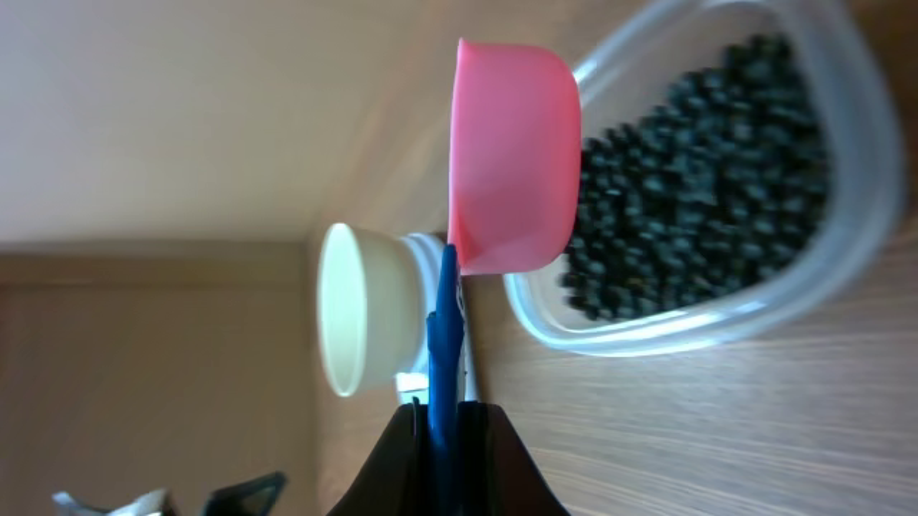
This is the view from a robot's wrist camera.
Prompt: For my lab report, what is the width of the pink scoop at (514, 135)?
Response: 3.6 centimetres.

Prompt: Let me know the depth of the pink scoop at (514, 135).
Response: 12.6 centimetres.

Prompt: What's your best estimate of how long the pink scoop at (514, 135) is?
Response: 6.5 centimetres.

